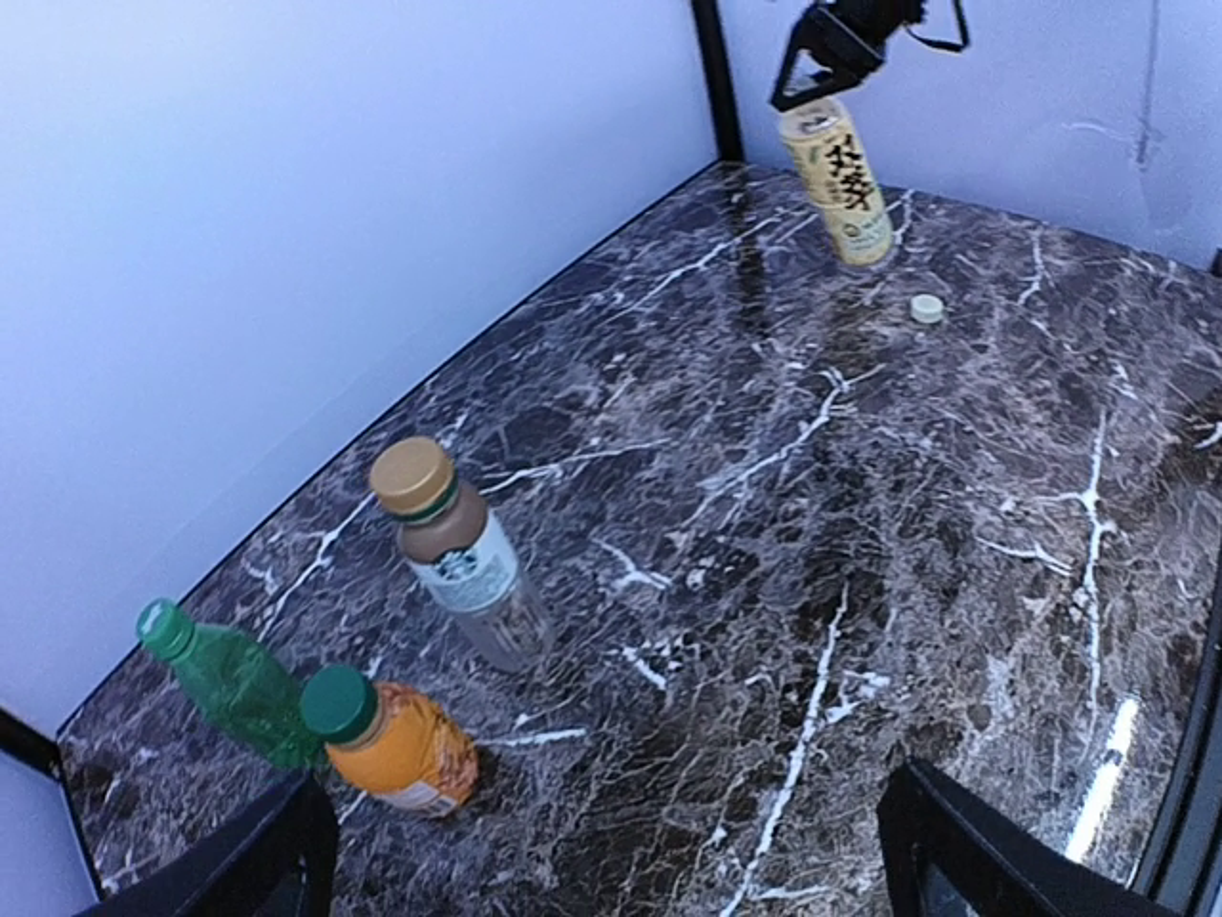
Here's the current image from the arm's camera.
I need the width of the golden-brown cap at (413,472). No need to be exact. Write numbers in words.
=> Four centimetres.
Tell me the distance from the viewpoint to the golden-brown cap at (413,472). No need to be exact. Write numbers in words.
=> Thirty centimetres.
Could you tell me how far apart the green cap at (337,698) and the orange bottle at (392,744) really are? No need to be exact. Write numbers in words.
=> Four centimetres.
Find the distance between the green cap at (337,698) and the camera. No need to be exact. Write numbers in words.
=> Twenty-eight centimetres.
